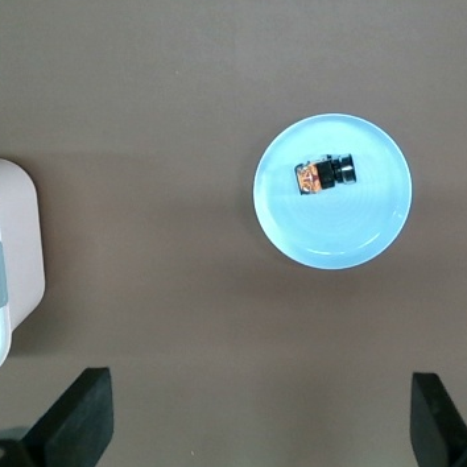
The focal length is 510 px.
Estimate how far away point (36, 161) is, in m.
0.60
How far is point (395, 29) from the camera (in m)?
0.58
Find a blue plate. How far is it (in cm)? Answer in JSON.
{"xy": [333, 228], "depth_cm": 61.6}
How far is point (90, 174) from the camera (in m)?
0.61
